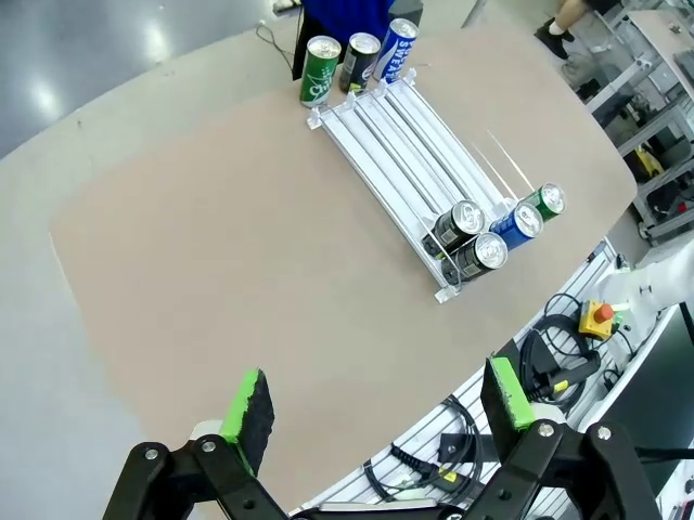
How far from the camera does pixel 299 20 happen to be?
1891mm

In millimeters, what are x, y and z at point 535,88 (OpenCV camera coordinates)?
(462, -433, 817)

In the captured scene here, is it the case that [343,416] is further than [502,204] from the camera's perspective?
No

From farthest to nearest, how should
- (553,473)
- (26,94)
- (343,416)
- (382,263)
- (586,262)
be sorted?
(26,94)
(586,262)
(382,263)
(343,416)
(553,473)

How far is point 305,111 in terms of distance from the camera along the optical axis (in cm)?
65.3

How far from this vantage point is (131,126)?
150.6cm

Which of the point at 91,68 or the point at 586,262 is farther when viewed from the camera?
the point at 91,68

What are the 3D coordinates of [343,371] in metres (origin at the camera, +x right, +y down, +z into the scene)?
(-0.005, 0.154, 0.556)

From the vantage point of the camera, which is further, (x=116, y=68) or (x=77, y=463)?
(x=116, y=68)

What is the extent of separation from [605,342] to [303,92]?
874 millimetres

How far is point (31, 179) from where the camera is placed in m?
1.324

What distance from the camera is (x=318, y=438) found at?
1.714ft

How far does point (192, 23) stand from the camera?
1744 mm

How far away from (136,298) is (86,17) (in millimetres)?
2264

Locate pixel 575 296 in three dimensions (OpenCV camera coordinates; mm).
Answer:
(565, 77, 855)

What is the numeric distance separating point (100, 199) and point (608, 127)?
9.286 ft

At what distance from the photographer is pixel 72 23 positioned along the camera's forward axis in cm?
159.8

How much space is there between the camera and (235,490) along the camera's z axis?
0.080 metres

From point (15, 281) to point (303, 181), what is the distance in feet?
4.640

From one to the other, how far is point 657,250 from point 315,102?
231.2 centimetres

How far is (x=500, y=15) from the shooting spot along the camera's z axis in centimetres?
231.7

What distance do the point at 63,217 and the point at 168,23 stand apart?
5.930ft

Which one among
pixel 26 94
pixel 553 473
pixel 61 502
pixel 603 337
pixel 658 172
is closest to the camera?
pixel 553 473
